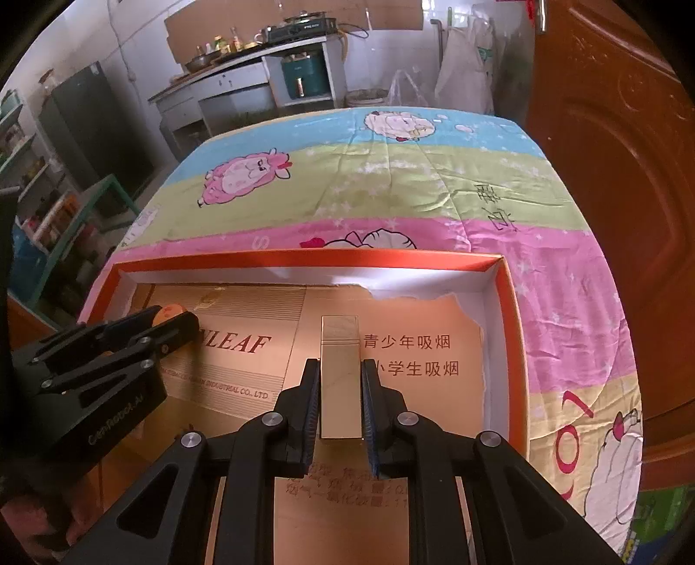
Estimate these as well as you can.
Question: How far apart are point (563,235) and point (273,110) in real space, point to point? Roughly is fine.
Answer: 182 cm

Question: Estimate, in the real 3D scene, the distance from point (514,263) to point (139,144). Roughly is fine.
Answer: 294 cm

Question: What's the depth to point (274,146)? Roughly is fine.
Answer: 29 cm

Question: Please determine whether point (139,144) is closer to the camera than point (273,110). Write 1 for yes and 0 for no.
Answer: 0

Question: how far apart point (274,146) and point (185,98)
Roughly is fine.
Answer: 155 cm

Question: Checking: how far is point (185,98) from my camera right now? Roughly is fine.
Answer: 107 cm

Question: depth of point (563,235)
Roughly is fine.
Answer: 16 cm

